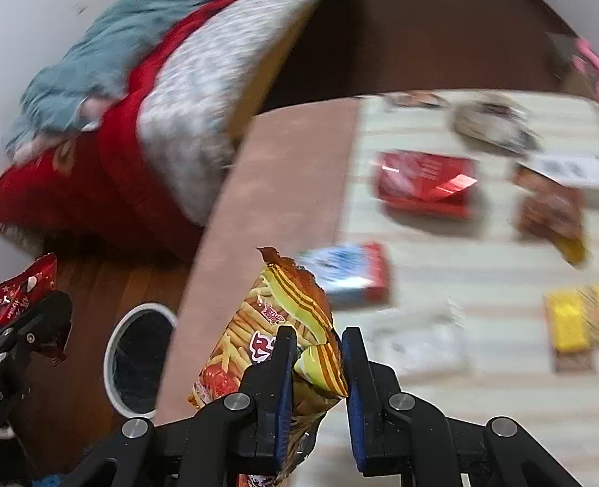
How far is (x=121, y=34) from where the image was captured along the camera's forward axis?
869 millimetres

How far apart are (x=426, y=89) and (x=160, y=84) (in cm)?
90.8

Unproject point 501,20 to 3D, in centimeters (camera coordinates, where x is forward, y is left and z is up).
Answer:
(121.7, -101.8, 116.7)

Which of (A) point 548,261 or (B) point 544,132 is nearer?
(A) point 548,261

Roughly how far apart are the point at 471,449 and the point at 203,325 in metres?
0.356

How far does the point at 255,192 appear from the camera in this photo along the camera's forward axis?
1.500 feet

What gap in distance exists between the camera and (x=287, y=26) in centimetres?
79.1

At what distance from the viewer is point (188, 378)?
349 mm

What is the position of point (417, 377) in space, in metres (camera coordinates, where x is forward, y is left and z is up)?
(0.268, -0.104, -0.119)

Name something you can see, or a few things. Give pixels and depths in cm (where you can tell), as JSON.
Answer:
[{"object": "yellow snack bag", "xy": [267, 344]}, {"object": "table", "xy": [288, 164], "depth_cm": 46.2}]

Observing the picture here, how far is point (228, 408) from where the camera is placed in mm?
76

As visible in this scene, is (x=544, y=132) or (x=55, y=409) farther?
(x=55, y=409)

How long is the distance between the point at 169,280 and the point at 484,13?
197.5 cm

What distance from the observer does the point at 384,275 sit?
304 millimetres

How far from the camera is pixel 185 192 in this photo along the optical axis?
2.325 feet

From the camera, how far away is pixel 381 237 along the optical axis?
352mm

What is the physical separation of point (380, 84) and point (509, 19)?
37.23 inches

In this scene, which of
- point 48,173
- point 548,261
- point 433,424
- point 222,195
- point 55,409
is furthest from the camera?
point 55,409
